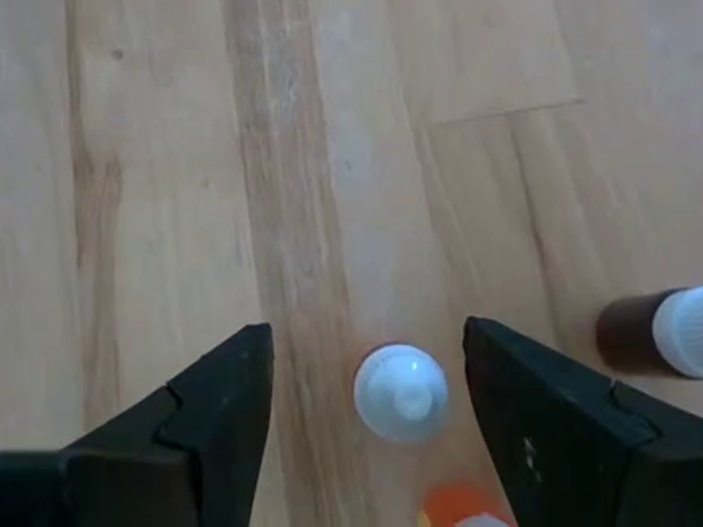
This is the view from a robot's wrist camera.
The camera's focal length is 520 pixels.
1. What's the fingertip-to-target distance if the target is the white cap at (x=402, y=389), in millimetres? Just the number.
21
